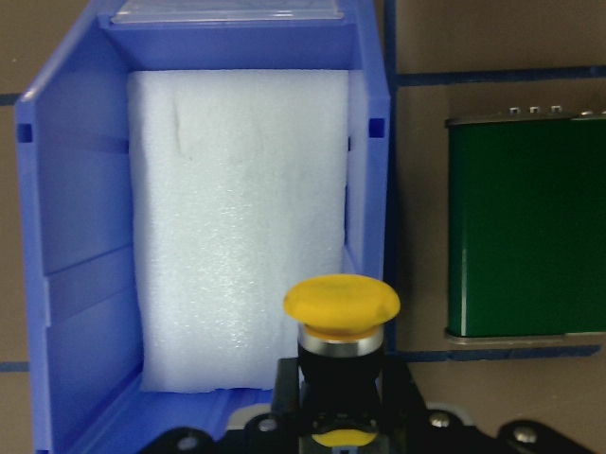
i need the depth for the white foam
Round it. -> approx. 13 inches
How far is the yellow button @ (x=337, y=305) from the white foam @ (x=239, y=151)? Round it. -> approx. 9 inches
